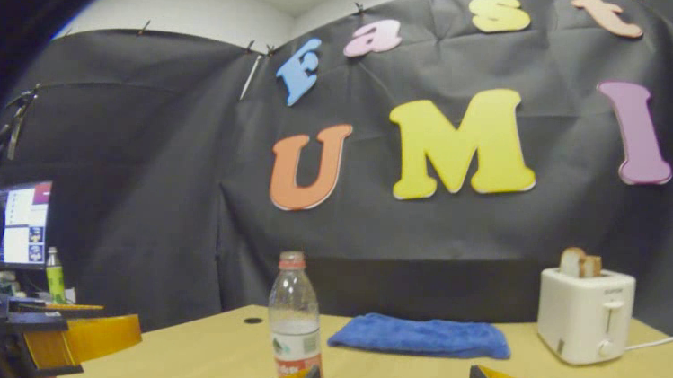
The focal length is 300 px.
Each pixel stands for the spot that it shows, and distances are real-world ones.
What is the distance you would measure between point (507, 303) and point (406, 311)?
25.7 cm

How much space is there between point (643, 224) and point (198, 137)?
1.483 metres

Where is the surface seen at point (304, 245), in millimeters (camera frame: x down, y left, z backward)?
(189, 101, -851)

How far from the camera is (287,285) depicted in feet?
0.993

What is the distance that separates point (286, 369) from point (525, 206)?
23.11 inches

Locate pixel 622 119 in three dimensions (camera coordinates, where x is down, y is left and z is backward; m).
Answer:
(-0.235, -0.603, -0.386)

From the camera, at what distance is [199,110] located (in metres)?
1.122

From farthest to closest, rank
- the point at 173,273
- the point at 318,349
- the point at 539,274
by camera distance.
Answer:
the point at 173,273 → the point at 539,274 → the point at 318,349

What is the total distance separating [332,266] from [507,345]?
1.693ft

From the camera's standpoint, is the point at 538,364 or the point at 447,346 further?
the point at 447,346

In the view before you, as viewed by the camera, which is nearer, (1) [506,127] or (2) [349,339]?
(2) [349,339]

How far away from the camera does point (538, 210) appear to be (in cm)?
51.2

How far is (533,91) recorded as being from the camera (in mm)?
576

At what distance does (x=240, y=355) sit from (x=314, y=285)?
0.374 metres

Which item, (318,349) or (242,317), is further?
(242,317)

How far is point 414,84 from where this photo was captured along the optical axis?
0.800 m

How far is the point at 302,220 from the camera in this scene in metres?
0.884

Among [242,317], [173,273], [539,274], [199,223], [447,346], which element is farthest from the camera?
[199,223]

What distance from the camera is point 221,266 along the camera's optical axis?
1.038 m

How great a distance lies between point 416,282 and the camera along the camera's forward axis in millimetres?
643

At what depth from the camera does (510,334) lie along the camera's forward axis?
447 millimetres

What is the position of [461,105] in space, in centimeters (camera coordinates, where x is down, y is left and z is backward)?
(-26.8, -31.3, -69.0)

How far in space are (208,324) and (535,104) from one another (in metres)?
1.077
